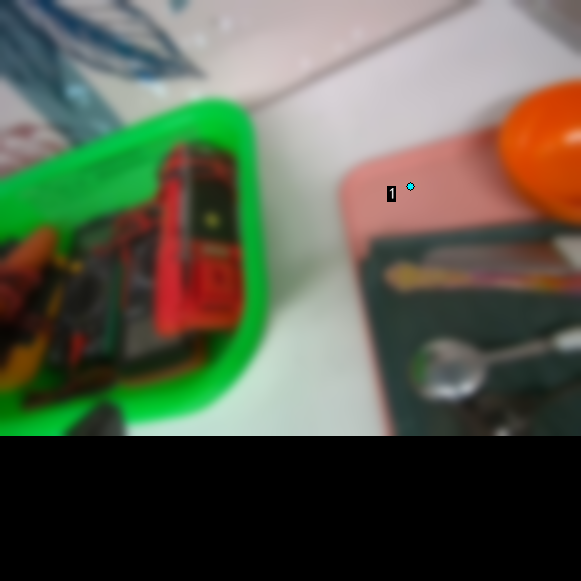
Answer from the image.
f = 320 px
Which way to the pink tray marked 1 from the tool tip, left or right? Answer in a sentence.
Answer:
With the gripper as reference, the pink tray marked 1 sits to the right.
